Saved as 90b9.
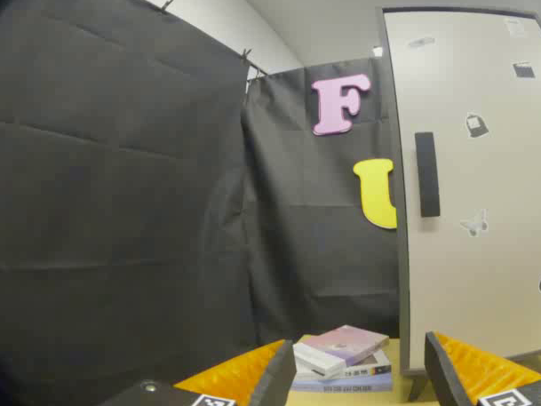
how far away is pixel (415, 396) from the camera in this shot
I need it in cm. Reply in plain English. I'd say 42.7 cm.
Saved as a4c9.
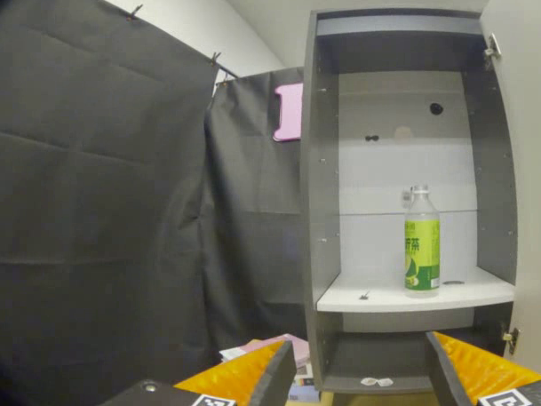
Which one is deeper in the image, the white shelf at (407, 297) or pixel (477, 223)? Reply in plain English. It would be pixel (477, 223).
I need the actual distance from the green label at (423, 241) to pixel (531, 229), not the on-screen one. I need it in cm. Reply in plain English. About 19.2 cm, straight-line.
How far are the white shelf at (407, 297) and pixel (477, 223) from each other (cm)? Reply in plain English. Approximately 34.8 cm.
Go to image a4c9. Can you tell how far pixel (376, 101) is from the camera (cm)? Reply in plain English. It's about 71.9 cm away.
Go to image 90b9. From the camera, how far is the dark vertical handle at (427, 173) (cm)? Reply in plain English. Around 41.3 cm.
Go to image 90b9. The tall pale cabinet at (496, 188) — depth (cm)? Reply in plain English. About 36.3 cm.
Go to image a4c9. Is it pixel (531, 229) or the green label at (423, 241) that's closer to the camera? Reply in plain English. Pixel (531, 229), I think.
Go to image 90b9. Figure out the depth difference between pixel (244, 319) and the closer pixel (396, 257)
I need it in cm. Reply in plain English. Depth difference is 17.6 cm.
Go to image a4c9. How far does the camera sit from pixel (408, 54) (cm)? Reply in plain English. Looks like 56.2 cm.
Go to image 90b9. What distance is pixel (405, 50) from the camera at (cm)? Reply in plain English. Roughly 45.2 cm from the viewpoint.
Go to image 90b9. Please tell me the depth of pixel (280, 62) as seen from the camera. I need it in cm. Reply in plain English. Around 282.3 cm.
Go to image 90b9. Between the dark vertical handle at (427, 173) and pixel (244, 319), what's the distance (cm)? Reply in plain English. Somewhere around 105.7 cm.
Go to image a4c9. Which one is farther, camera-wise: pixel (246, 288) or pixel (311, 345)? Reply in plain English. The farther one is pixel (246, 288).
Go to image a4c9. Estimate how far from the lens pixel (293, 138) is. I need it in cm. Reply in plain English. It's 129.5 cm away.
